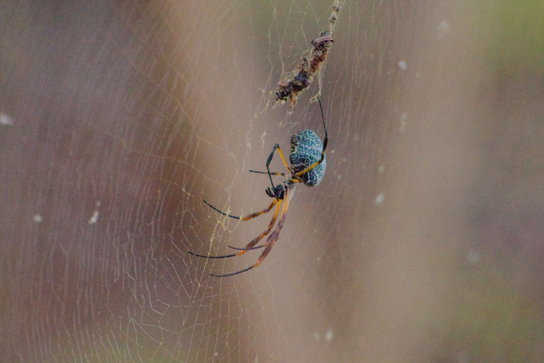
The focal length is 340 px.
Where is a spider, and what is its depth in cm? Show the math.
Pixel: (281, 192)
Endpoints: (226, 275), (322, 109)
Size in the image = √((322 − 226)² + (275 − 109)²) = 192 px
Real size ≈ 6.6 cm
Distance from the camera = focal length × real size ÷ size in the image = 340 × 6.6 ÷ 192 = 11.7 cm
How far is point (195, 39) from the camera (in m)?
0.109
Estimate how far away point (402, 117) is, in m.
0.181
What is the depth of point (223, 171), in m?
0.129
